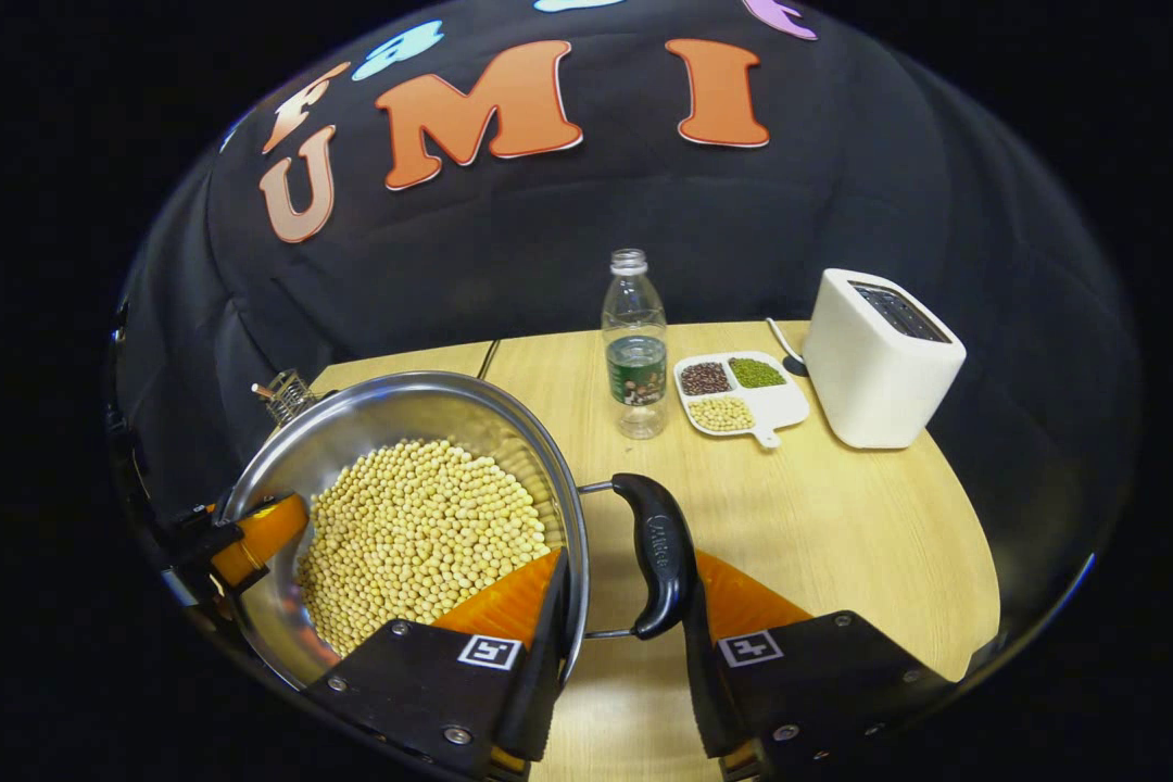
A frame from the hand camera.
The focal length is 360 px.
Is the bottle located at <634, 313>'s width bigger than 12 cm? No
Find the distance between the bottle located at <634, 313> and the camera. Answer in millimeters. Its depth is about 286 mm.
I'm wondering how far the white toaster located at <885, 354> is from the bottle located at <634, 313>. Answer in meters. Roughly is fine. About 0.23 m apart.
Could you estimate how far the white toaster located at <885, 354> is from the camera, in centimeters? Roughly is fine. Maybe 25 cm.
